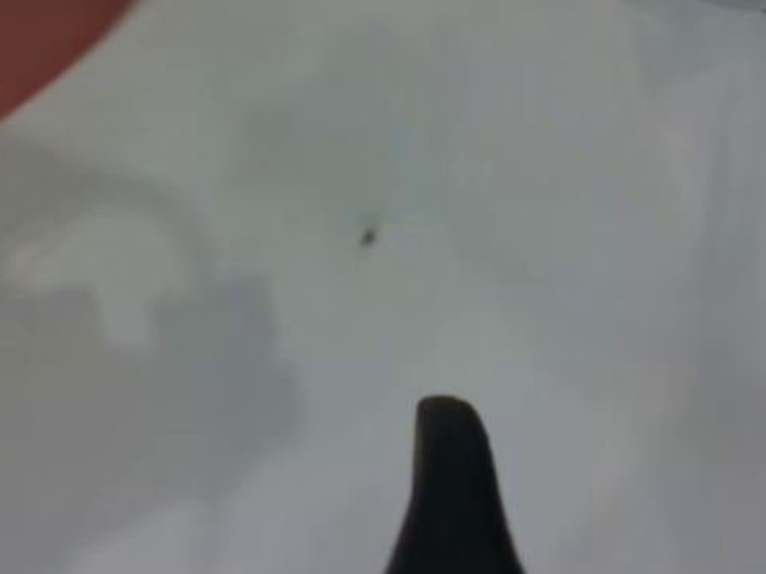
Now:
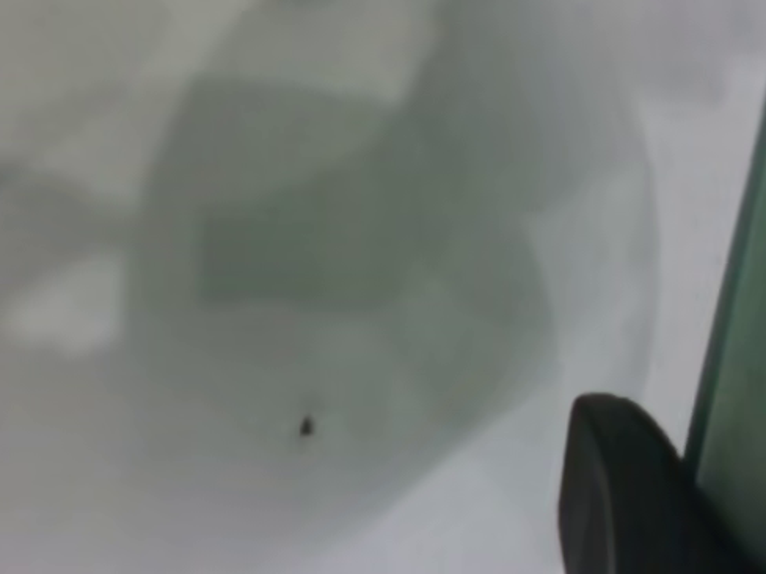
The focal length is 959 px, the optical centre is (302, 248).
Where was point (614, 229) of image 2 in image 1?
[629, 74]
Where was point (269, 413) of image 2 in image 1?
[332, 230]
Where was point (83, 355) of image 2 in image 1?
[180, 179]
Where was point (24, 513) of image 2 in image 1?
[141, 305]
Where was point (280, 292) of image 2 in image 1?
[338, 129]
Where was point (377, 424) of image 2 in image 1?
[423, 241]
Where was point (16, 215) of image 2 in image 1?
[121, 64]
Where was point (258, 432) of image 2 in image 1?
[323, 245]
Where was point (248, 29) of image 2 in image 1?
out of view
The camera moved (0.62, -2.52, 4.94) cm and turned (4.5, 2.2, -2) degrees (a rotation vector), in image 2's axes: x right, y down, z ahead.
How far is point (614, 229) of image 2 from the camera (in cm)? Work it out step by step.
Same point in image 1: (629, 74)
Lens distortion: small
Without the rotation = (629, 74) rotated by (-4.5, -2.2, 2) degrees = (590, 163)
Parallax in y = 163 - 229 = -66 px
Pixels from centre = 163 - 248 = -85 px
Depth = (focal length × move down - pixels from centre × move ahead) / parallax = (959 × (-2.52) - (-85) × 4.94) / (-66) = (-2416.68 - (-419.9)) / (-66) = -1996.78 / (-66) = 30.3 cm
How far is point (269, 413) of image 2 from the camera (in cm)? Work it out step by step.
Same point in image 1: (332, 230)
Lens distortion: small
Without the rotation = (332, 230) rotated by (-4.5, -2.2, 2) degrees = (294, 306)
Parallax in y = 306 - 413 = -107 px
Pixels from centre = 306 - 248 = 58 px
Depth = (focal length × move down - pixels from centre × move ahead) / parallax = (959 × (-2.52) - 58 × 4.94) / (-107) = (-2416.68 - 286.52) / (-107) = -2703.2 / (-107) = 25.3 cm
